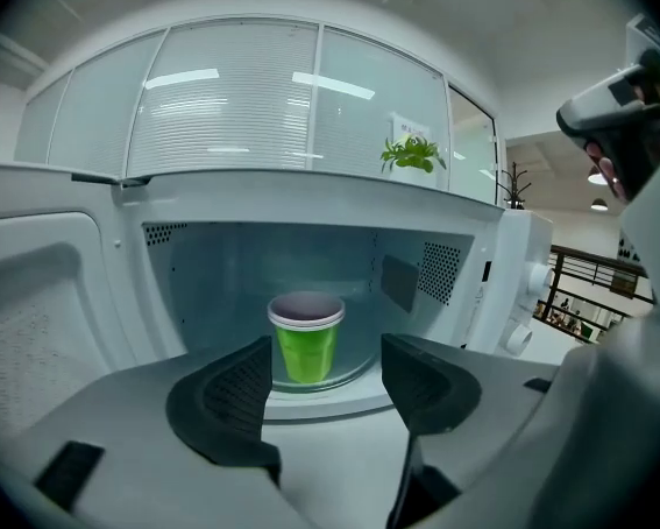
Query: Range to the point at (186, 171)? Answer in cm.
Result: 8.3 cm from the camera.
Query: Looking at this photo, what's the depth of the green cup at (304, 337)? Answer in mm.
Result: 159 mm or so.
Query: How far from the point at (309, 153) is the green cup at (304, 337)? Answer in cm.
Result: 100.0 cm or so.
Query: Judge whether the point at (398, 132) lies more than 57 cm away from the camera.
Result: yes
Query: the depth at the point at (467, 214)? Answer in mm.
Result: Looks like 126 mm.
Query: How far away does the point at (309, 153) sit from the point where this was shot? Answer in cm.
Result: 87.3 cm or so.
